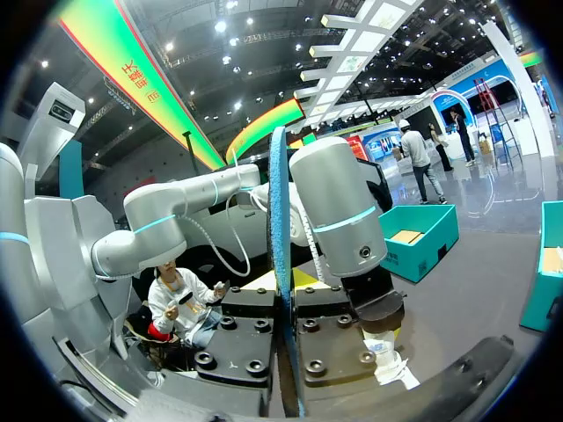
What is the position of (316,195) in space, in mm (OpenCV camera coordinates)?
(38, -9, 232)

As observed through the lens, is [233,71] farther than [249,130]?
No

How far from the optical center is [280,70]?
5.233m

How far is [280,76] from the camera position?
5.482 m

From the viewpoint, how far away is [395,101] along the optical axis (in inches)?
267.81

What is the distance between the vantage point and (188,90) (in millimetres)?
4617

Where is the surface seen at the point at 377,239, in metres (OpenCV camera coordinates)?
(0.122, 0.049, 0.222)

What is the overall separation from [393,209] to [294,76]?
21.957 ft

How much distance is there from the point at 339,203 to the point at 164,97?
5.985m

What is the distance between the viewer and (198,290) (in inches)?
49.97

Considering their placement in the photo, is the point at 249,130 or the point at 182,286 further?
the point at 249,130

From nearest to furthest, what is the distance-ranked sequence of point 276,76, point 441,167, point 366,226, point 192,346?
point 366,226, point 192,346, point 441,167, point 276,76

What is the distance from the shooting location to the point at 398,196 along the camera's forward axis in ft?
13.399

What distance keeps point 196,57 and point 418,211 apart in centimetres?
607.1

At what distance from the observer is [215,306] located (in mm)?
1263

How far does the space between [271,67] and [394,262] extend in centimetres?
649.7

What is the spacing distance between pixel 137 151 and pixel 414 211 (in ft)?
25.389

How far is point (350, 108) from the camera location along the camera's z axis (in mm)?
7169

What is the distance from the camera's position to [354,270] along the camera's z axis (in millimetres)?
219

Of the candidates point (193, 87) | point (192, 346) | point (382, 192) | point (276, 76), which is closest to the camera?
point (192, 346)

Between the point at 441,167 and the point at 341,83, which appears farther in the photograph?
the point at 341,83

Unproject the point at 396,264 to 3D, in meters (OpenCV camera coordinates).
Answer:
(0.372, 0.207, 0.522)

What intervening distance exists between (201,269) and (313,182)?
2.854m
